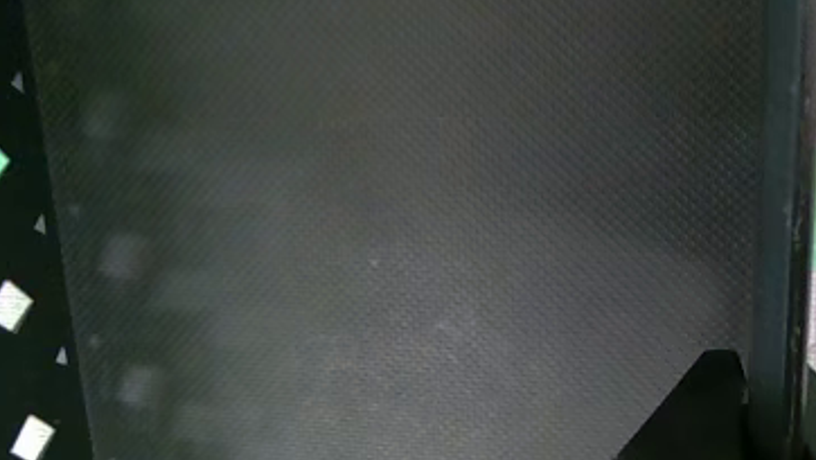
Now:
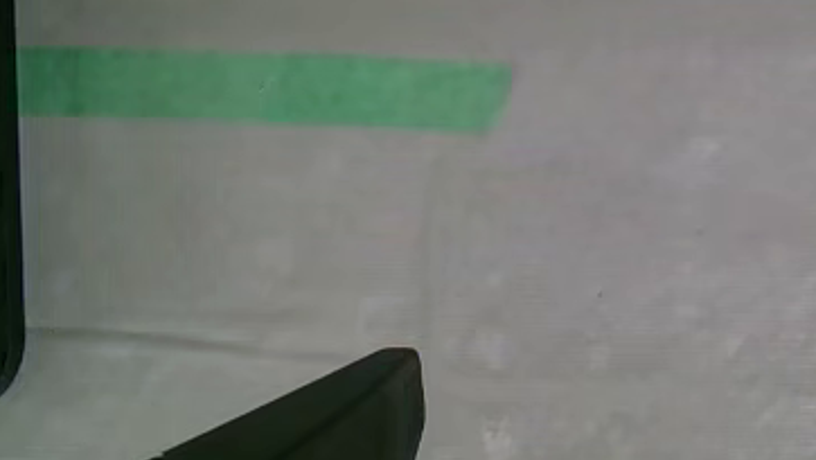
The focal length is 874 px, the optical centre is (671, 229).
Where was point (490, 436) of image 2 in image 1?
out of view
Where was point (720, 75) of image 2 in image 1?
out of view
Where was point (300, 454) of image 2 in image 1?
on the gripper
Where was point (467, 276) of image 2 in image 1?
out of view
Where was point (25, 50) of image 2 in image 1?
out of view
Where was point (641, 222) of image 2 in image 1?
out of view
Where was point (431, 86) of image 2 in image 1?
out of view
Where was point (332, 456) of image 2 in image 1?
on the gripper
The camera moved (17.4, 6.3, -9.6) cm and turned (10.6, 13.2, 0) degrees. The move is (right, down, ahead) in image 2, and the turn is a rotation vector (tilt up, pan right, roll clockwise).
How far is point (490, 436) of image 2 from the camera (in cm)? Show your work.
Same point in image 1: out of view, so can't triangulate
Depth by eye ≈ 23.9 cm
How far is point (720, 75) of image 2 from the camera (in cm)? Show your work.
Same point in image 1: out of view, so can't triangulate
Depth by eye ≈ 23.8 cm
